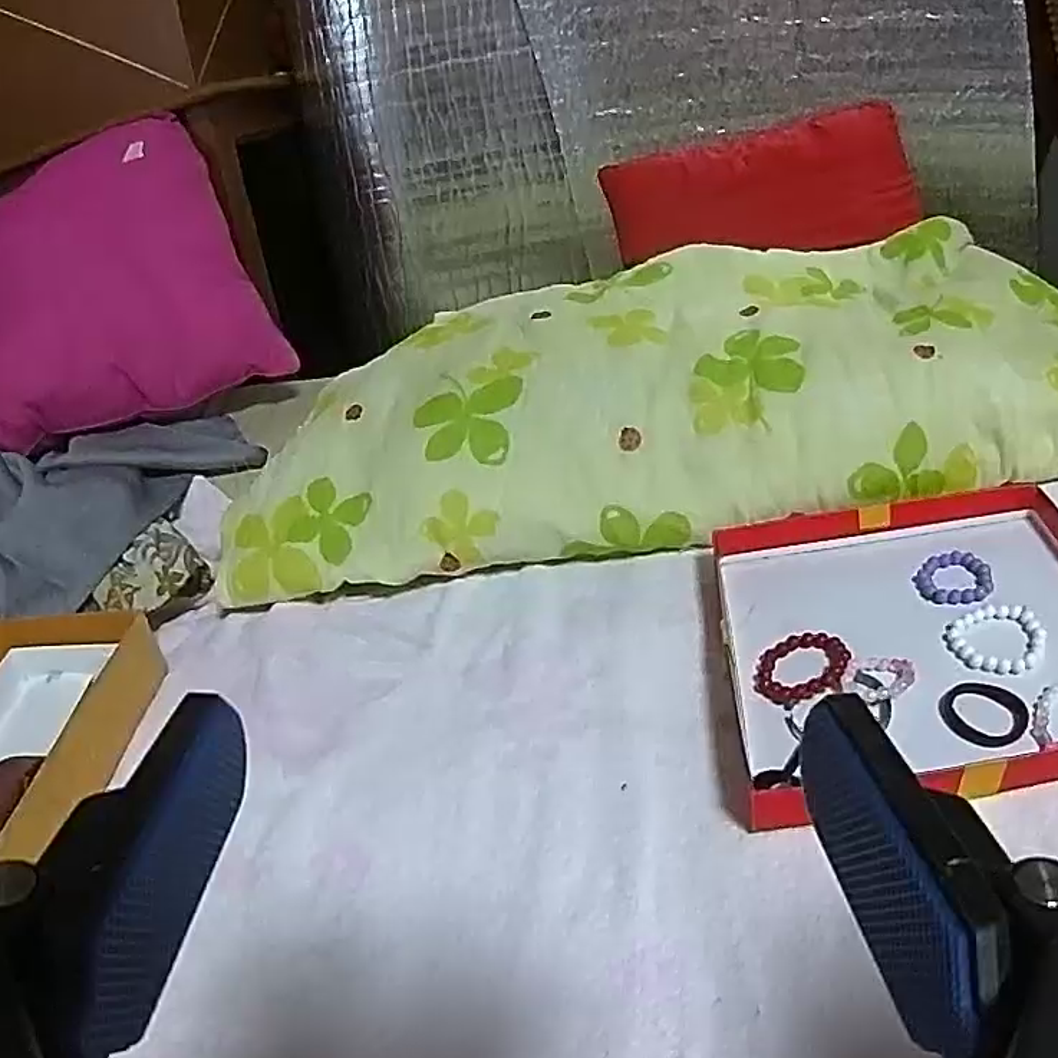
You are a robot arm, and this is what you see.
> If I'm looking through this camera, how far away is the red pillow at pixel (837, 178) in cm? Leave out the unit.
105.6
